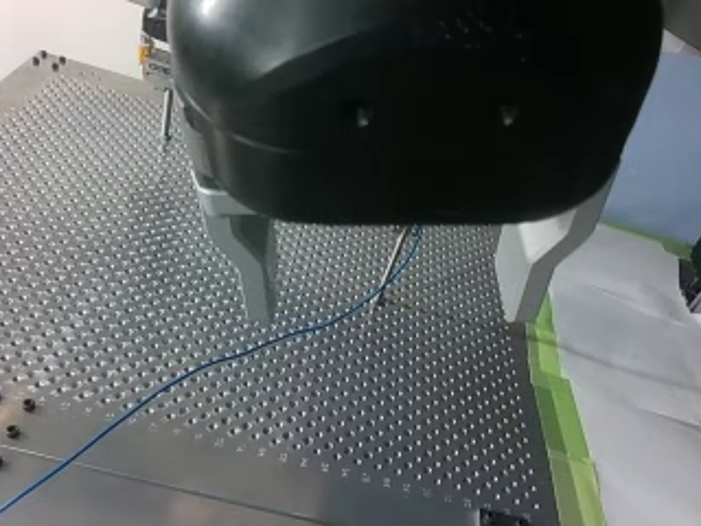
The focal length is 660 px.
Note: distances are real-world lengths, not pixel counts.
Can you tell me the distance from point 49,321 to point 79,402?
0.353 ft

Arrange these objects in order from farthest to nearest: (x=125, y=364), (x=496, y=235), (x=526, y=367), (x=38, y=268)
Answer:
(x=496, y=235), (x=526, y=367), (x=38, y=268), (x=125, y=364)

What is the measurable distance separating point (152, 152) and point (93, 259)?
25.6 cm

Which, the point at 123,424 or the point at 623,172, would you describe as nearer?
the point at 123,424

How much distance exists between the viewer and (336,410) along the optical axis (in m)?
0.668

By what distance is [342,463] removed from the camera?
2.036 ft

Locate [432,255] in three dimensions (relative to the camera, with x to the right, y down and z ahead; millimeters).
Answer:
(115, -11, 937)

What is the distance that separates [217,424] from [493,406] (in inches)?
12.07

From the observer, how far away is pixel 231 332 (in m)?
0.714

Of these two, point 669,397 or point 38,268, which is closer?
point 38,268

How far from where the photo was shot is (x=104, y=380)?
2.026ft

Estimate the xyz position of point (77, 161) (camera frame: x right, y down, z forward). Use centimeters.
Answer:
(-35.9, -13.4, 87.8)

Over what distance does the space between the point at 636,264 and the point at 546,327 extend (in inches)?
12.57

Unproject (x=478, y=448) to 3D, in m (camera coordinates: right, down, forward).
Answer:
(0.132, 0.191, 0.682)

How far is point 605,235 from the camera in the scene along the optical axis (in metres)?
1.140

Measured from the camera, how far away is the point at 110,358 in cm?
64.0

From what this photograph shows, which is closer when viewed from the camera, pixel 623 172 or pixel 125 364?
pixel 125 364

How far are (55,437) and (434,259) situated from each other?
545 mm

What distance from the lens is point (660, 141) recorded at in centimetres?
135.6

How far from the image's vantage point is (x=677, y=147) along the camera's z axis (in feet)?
4.419

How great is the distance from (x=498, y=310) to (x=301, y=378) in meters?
0.317

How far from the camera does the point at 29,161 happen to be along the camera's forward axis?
2.786 feet

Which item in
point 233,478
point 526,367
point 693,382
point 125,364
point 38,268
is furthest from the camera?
point 693,382
